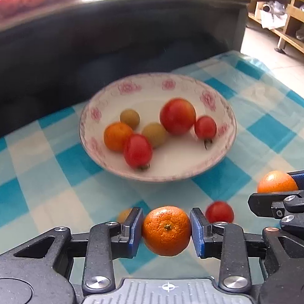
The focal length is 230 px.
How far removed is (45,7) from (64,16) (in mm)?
38

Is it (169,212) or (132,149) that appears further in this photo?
(132,149)

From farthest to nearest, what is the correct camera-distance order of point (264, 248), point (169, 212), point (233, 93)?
point (233, 93), point (169, 212), point (264, 248)

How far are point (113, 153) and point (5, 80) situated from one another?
0.188 meters

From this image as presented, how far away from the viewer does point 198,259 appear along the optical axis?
19.5cm

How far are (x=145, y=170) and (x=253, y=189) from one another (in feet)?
0.398

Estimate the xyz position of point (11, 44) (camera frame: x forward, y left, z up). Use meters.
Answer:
(0.238, 0.183, 0.137)

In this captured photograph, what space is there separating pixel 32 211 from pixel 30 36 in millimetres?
213

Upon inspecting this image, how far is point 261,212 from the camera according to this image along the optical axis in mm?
154

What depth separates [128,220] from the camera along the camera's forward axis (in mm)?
120

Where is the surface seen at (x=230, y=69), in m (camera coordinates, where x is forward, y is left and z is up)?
(0.391, -0.141, 0.151)

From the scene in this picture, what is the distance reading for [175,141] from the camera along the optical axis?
27.5 centimetres

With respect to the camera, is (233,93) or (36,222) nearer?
(36,222)

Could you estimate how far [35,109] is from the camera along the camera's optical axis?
1.017 ft

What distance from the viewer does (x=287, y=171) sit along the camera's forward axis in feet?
0.822

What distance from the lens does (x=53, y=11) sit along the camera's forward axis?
234 millimetres

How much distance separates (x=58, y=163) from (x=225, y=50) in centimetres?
36.5

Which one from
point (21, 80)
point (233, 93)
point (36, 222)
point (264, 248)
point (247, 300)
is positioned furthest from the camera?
point (233, 93)

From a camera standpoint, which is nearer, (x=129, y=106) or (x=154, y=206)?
(x=154, y=206)

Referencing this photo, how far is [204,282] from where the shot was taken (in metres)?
0.060

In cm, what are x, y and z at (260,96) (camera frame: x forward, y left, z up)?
(33.9, -17.4, 9.0)

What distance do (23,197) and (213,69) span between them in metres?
0.360

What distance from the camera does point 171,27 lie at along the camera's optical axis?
330 mm
